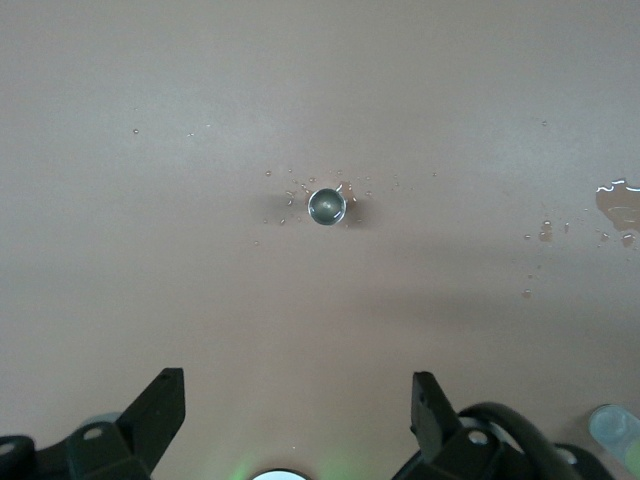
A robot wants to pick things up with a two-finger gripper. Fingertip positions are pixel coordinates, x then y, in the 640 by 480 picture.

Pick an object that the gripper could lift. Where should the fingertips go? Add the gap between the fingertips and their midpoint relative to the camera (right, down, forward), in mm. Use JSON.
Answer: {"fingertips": [[302, 201], [352, 209]], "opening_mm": 68, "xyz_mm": [6, -53, 530]}

